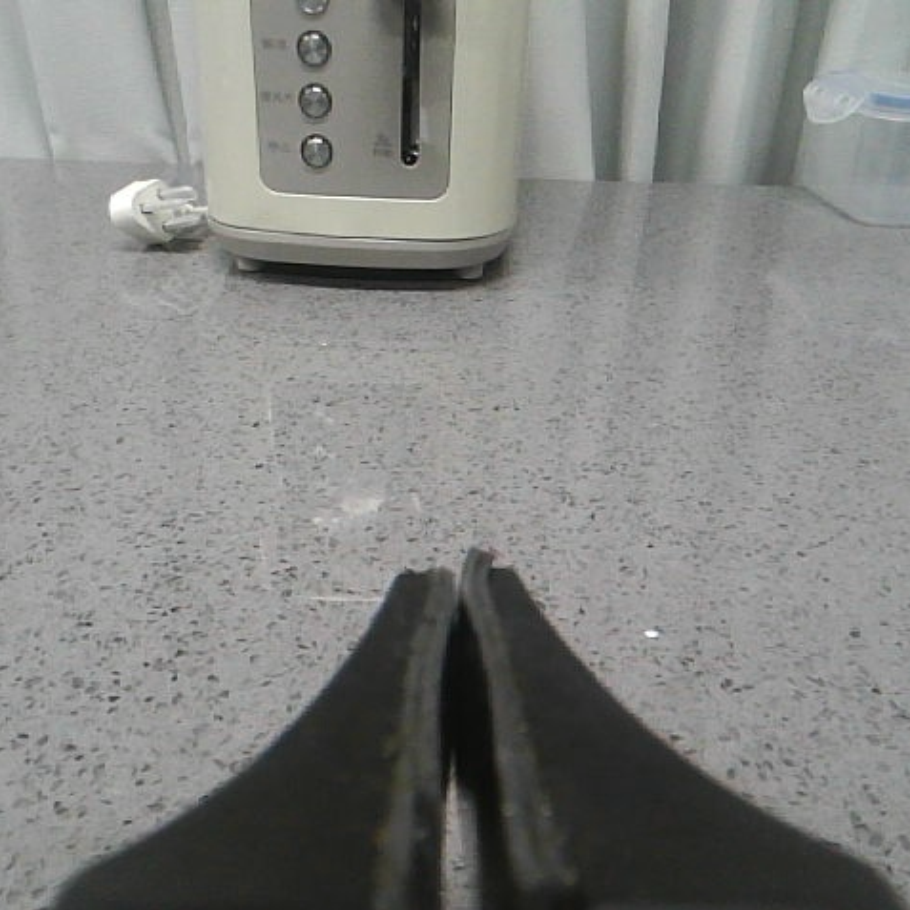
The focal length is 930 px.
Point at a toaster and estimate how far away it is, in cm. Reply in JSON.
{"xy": [361, 119], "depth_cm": 40.0}
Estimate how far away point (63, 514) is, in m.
0.265
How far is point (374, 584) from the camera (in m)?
0.240
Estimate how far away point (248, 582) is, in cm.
23.9
